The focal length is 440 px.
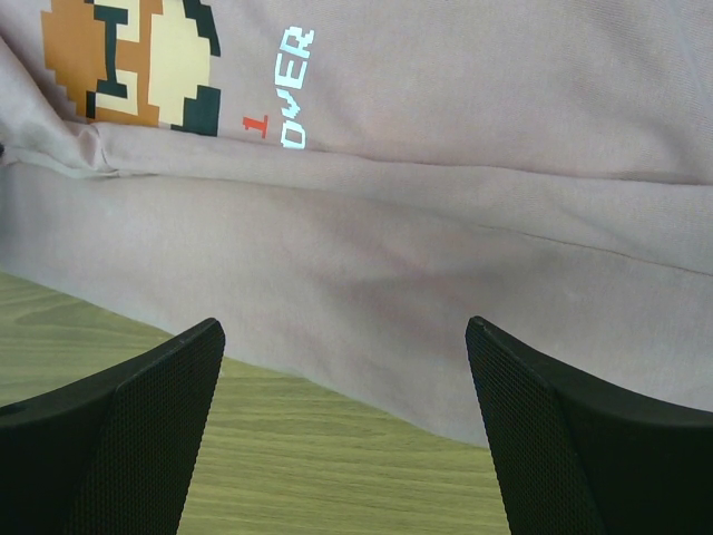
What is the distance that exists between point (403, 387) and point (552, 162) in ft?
0.393

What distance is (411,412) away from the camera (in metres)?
0.214

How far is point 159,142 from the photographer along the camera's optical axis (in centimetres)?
21.6

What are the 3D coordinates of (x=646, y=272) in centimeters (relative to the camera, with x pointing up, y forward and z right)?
(-0.1, 16.4, 10.9)

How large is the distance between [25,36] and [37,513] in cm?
26.6

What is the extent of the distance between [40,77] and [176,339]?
206 millimetres

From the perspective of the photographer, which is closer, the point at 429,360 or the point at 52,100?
the point at 429,360

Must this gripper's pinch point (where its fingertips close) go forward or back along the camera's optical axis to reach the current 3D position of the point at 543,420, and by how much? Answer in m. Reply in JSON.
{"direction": "back", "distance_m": 0.061}

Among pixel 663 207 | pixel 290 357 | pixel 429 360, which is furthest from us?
pixel 290 357

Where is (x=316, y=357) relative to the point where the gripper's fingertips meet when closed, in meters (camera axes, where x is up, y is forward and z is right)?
(-0.025, 0.075, -0.016)

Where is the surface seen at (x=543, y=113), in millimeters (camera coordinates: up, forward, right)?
(58, 161, 68)

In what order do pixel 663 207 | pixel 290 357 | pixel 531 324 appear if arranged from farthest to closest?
pixel 290 357 > pixel 531 324 > pixel 663 207

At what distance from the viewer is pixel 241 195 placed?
0.213 m

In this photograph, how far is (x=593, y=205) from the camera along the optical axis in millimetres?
164

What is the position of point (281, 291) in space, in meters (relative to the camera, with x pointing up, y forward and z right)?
(-0.011, 0.221, -0.039)

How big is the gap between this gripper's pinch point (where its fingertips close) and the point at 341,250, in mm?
62

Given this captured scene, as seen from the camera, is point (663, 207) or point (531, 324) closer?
point (663, 207)

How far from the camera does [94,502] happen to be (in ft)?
0.259

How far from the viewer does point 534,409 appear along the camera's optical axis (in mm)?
93

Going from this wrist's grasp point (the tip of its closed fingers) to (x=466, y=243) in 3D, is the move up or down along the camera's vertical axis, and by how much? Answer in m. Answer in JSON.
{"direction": "up", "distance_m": 0.031}

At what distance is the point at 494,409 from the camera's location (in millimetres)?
121

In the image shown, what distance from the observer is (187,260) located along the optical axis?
0.769 feet

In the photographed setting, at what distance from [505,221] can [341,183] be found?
0.235ft

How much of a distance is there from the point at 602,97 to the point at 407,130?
7.2 cm

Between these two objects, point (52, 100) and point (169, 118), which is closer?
point (169, 118)

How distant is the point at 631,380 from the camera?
6.93 inches

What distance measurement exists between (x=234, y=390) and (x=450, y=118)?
186 mm
